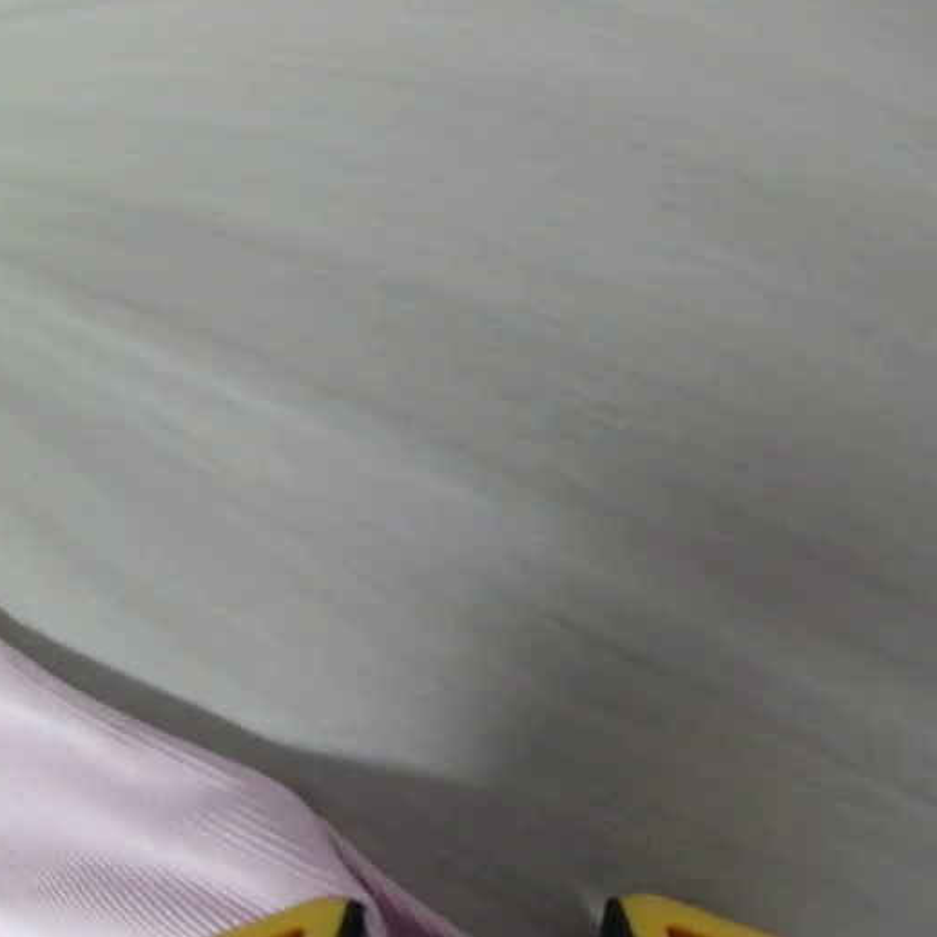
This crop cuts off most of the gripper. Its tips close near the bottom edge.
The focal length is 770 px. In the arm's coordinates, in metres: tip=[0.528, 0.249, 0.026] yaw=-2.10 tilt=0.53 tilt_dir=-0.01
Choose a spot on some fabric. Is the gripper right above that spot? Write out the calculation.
Fabric: pixel (635, 439)
Where the gripper would land: (532, 902)
Offset right in the image ≈ 0.014 m
Offset up in the image ≈ 0.064 m
Image right, in the arm's axes = (cos(yaw), sin(yaw)) = (cos(-2.10), sin(-2.10)) = (-0.505, -0.863)
Image up, in the arm's axes = (-sin(yaw), cos(yaw)) = (0.863, -0.505)
Move = offset right × image right + offset up × image up = 0.014 × (-0.505, -0.863) + 0.064 × (0.863, -0.505) = (0.048, -0.044) m
Goal = tip + move = (0.528, 0.249) + (0.048, -0.044) = (0.576, 0.205) m
Distance to move = √(0.048² + (-0.044)²) = 0.065 m
Lined up (within 0.02 m)? 0.065 ≥ 0.02, so no
